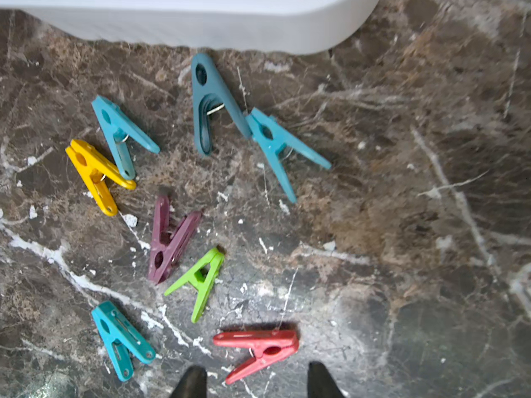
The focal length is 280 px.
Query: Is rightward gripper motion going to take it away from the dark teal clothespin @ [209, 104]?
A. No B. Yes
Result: B
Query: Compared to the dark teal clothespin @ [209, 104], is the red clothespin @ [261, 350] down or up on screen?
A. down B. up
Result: A
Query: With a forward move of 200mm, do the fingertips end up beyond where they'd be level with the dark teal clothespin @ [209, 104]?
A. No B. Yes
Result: B
